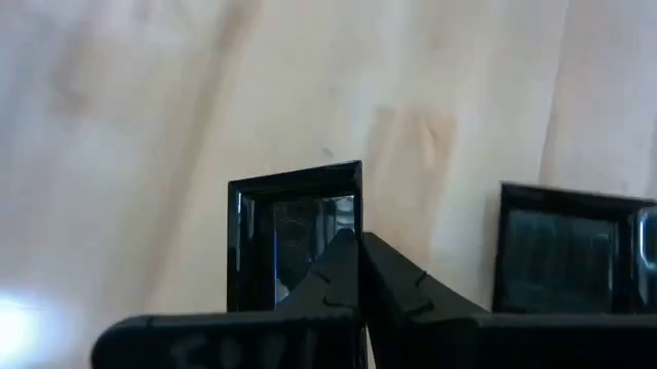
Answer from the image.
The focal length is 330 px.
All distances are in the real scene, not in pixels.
Distance (point (82, 104), point (16, 210)) - 7 cm.
Distance (point (61, 137), point (88, 318)) - 11 cm.
Distance (point (65, 248), point (91, 101)) - 9 cm.
measured depth of point (61, 137) - 20 cm.
camera range to point (171, 33) - 20 cm.
